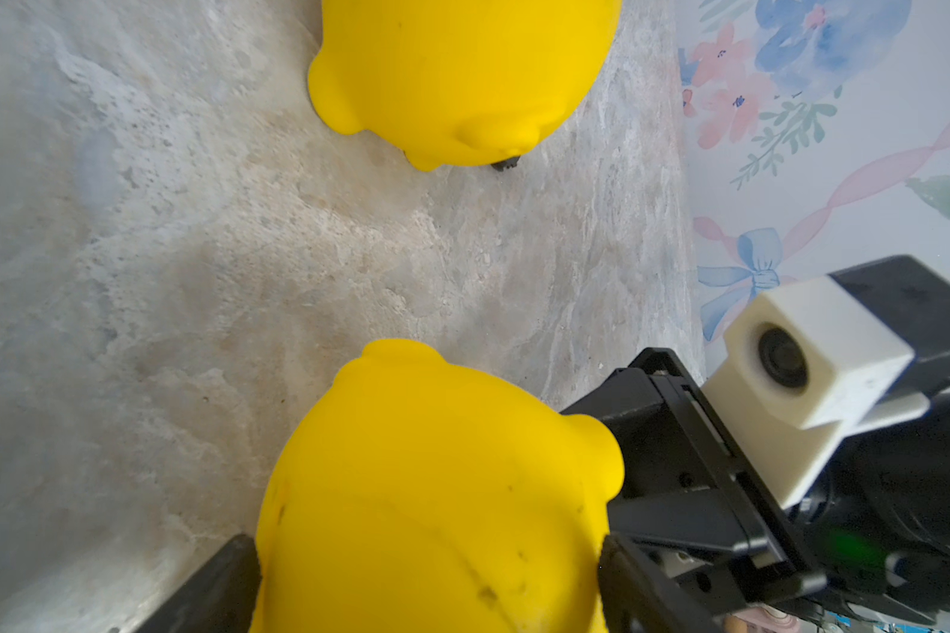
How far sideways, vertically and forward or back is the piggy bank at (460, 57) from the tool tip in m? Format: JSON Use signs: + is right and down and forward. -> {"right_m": 0.009, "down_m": -0.099, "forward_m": 0.070}
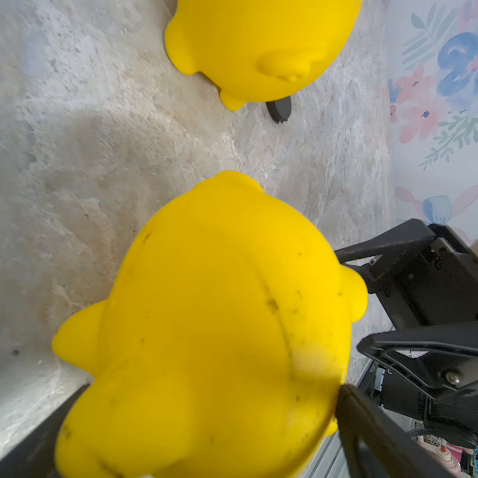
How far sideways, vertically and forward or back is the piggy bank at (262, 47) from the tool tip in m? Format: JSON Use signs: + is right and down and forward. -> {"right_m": 0.022, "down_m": -0.110, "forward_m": 0.096}
